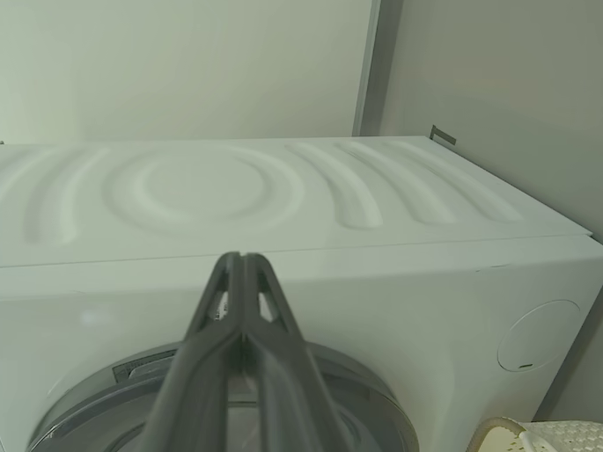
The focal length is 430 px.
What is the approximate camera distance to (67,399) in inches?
15.44

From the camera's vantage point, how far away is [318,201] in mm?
542

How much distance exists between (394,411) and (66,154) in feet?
1.810

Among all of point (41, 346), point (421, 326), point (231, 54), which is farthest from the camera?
point (231, 54)

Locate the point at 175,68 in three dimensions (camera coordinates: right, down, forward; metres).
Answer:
(-0.249, -0.314, 0.825)

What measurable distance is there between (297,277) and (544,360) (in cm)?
32.4

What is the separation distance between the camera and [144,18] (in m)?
0.773

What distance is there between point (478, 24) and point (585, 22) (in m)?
0.209

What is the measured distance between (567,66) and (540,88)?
45mm

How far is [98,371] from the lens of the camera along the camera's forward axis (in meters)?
0.382

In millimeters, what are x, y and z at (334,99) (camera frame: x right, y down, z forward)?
(65, -268, 942)

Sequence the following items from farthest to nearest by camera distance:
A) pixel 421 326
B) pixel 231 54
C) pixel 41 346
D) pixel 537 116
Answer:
pixel 231 54, pixel 537 116, pixel 421 326, pixel 41 346

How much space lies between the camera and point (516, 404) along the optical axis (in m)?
0.566

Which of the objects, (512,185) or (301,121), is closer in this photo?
(512,185)

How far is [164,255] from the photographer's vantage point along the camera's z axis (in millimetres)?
409

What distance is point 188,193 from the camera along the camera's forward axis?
532mm

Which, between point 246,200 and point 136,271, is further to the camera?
point 246,200

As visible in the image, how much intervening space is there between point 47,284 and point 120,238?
9.4cm

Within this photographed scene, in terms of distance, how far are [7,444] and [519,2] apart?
0.867 metres

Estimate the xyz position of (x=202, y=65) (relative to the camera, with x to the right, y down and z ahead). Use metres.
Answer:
(-0.197, -0.320, 0.838)

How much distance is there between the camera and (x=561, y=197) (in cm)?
61.5

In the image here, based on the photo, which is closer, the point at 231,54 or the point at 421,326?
the point at 421,326

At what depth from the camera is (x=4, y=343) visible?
1.119ft
